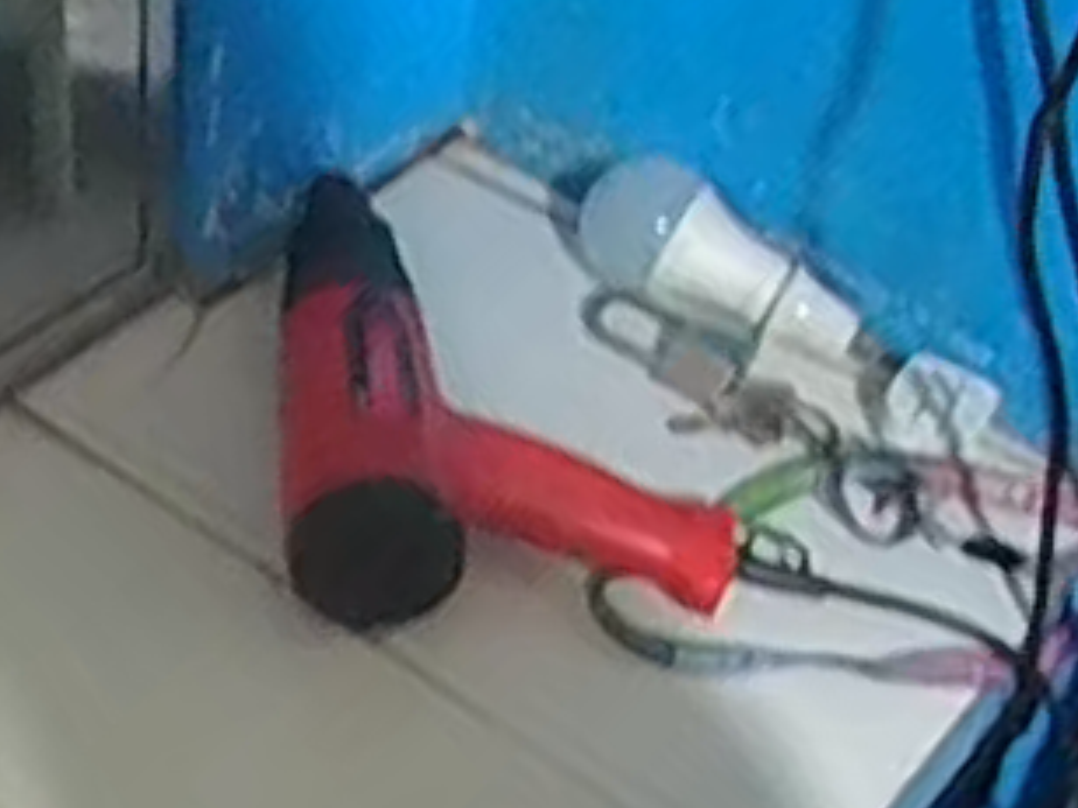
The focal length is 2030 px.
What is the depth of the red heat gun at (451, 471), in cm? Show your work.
Edge pixels: (289, 235), (717, 610)
Actual span ≈ 25.5 cm
Span in the image = √((717 - 289)² + (610 - 235)²) = 569 px
Distance = focal length · actual span / span in the image = 2030 · 25.5 / 569 = 91.0 cm
